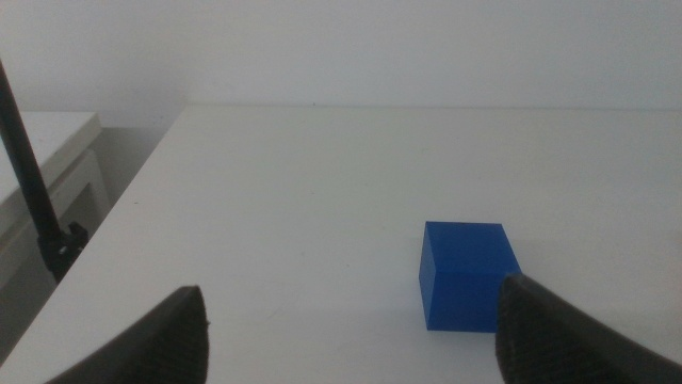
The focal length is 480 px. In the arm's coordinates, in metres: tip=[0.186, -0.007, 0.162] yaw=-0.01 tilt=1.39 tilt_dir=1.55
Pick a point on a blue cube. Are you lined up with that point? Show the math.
Blue cube: pixel (468, 274)
Where the gripper would land if lowered straight down: below the picture
Offset right in the picture ~ 0.074 m
Offset up in the picture ~ 0.129 m
Picture right, in the arm's axes = (cos(yaw), sin(yaw)) = (cos(-0.01), sin(-0.01)) = (1.000, -0.010)
Picture up, in the arm's axes = (-sin(yaw), cos(yaw)) = (0.010, 1.000)
Move = offset right * picture right + offset up * picture up = 0.074 * (1.000, -0.010) + 0.129 * (0.010, 1.000) = (0.075, 0.128) m
Target = tip + move = (0.186, -0.007) + (0.075, 0.128) = (0.261, 0.121) m
Distance to move = sqrt(0.075**2 + 0.128**2) = 0.148 m
Lined up (within 0.02 m)? 0.148 >= 0.02, so no
